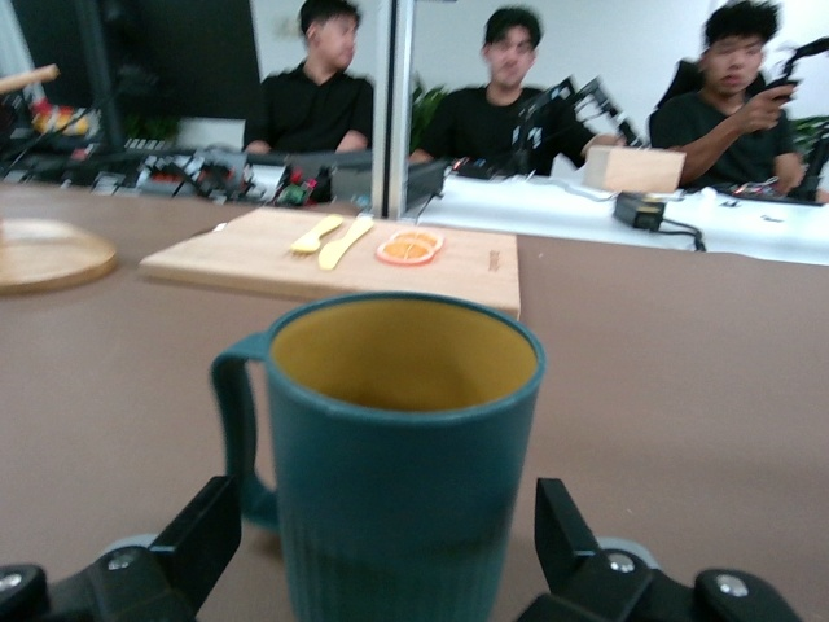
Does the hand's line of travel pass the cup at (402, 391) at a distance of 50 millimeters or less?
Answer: yes
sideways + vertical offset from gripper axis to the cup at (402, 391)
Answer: right: 4 millimeters and up: 32 millimeters
